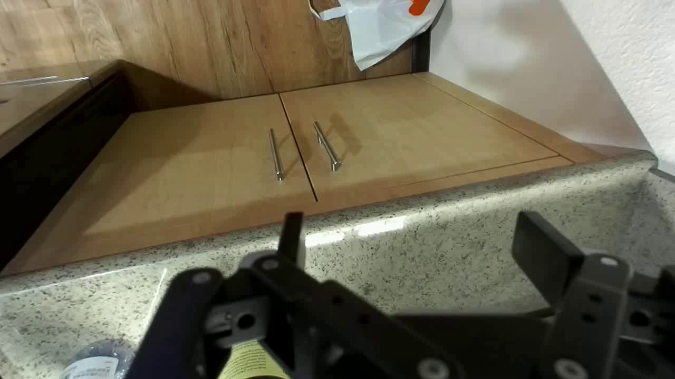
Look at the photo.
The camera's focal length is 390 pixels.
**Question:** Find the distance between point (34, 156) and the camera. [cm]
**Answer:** 58.0 cm

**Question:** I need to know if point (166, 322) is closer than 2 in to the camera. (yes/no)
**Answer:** No

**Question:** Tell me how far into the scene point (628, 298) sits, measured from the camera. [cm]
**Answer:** 10.3 cm

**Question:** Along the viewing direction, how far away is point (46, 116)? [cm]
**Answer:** 65.0 cm

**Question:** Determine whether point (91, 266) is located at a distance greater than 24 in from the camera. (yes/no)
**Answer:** No

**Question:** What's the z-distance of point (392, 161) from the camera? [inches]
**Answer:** 25.8 in

